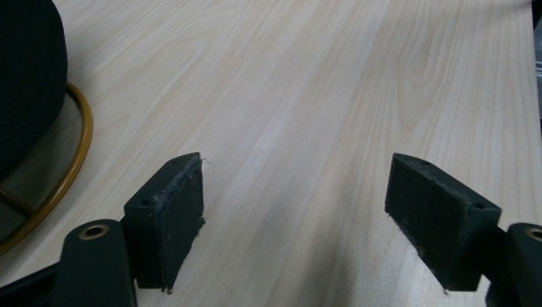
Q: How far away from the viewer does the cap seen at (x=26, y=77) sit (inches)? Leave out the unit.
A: 4.9
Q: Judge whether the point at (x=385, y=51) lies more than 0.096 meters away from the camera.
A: Yes.
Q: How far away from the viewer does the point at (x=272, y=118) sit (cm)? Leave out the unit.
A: 17.6
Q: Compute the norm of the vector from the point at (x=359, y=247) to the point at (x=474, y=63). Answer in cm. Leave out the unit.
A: 16.0
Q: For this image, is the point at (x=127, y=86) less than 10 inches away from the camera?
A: Yes.
